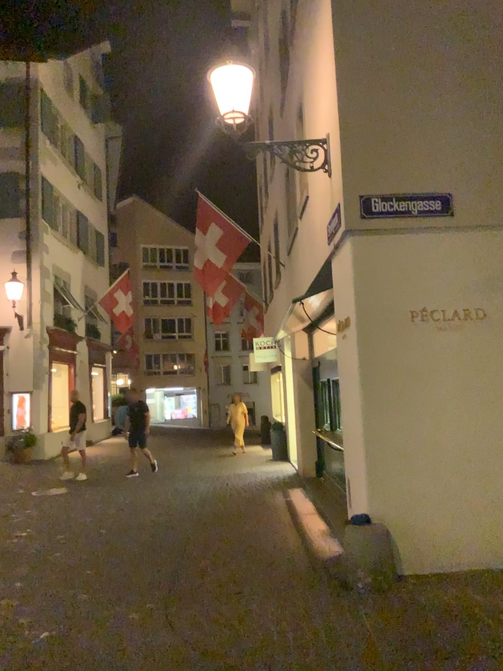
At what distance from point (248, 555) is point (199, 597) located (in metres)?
0.77

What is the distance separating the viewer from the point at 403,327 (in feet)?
16.1

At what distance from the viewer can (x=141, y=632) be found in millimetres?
3891

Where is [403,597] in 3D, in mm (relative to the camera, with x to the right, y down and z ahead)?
(1135, 1997, 4148)

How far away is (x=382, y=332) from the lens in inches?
195

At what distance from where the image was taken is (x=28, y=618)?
4.02 meters

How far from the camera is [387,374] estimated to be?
4.89m

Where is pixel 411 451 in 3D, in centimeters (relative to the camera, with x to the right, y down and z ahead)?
(138, 105, 481)

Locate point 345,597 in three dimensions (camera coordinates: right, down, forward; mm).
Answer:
(712, 2011, 4176)

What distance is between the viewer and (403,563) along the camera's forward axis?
16.2ft

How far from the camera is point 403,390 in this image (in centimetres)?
485

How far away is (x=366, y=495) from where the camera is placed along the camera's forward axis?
195 inches

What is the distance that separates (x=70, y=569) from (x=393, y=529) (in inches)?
111

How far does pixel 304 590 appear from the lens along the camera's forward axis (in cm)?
431
